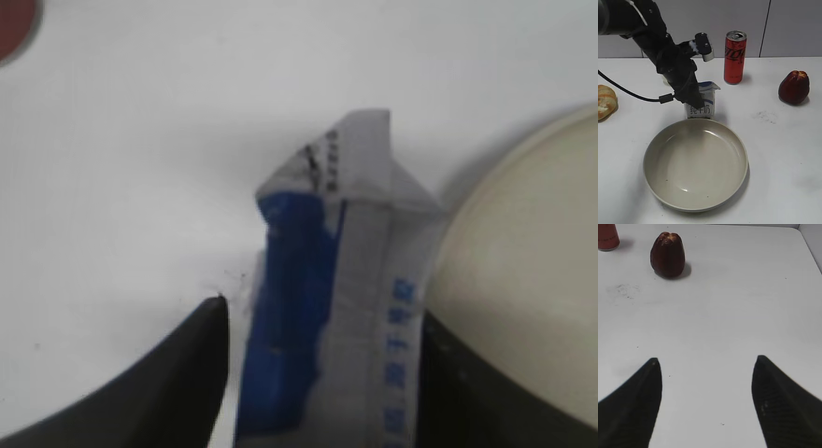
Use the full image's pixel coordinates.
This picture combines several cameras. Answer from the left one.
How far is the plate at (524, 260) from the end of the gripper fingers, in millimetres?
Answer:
Approximately 91 millimetres.
